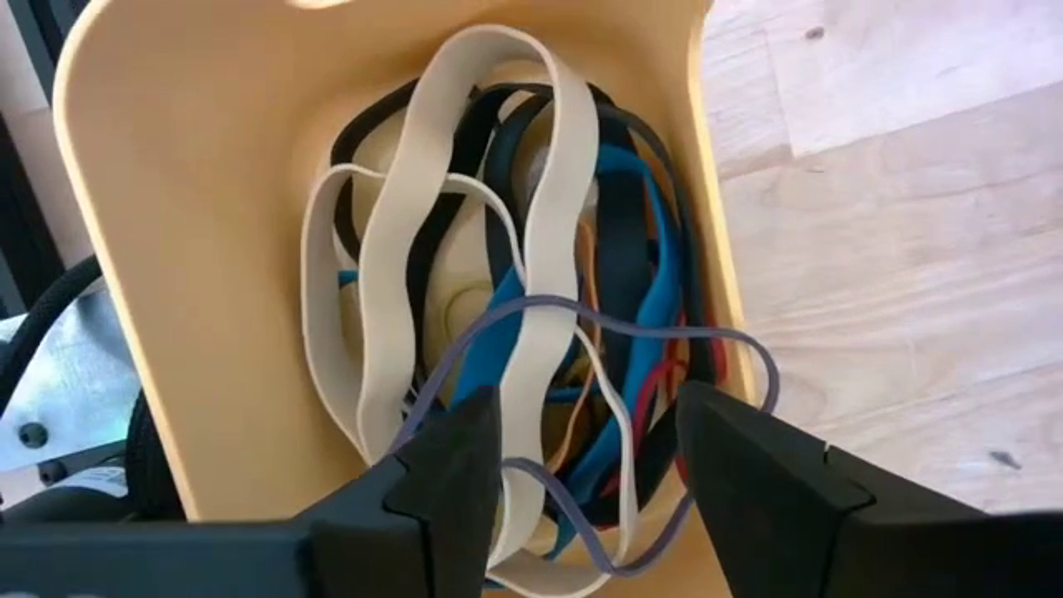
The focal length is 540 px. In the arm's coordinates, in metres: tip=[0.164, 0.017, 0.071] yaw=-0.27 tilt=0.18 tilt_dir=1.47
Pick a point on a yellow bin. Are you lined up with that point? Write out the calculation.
Yellow bin: at (211, 88)
Where the gripper would land: (577, 349)
Gap right in the image: about -0.095 m
Gap up in the image: about 0.069 m
Image right, in the arm's axes = (cos(yaw), sin(yaw)) = (cos(-0.27), sin(-0.27)) = (0.964, -0.267)
Image up, in the arm's axes = (-sin(yaw), cos(yaw)) = (0.267, 0.964)
Move = gap right * image right + gap up * image up = -0.095 * (0.964, -0.267) + 0.069 * (0.267, 0.964) = (-0.073, 0.092) m
Target = tip + move = (0.164, 0.017) + (-0.073, 0.092) = (0.091, 0.109) m
Distance to move = sqrt((-0.073)^2 + 0.092^2) = 0.117 m
Lined up (within 0.02 m)? 0.117 >= 0.02, so no
